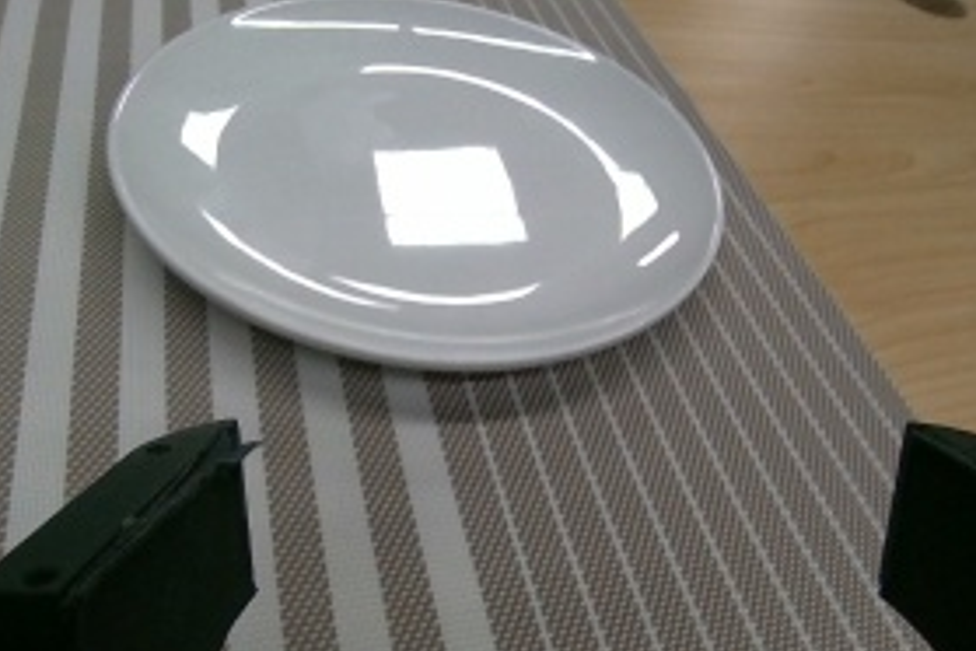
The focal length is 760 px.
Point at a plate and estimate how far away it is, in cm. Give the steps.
Location: (404, 176)
Edges: (113, 183), (715, 183)
Span in pixels = 715 - 113 = 602 px
Real span ~ 19.3 cm
Depth = focal length * real span / span in pixels = 760 * 19.3 / 602 = 24.4 cm
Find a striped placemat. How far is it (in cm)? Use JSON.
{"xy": [568, 635], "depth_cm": 17.4}
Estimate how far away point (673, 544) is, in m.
0.194
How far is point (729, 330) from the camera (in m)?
0.246
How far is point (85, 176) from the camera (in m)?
0.242
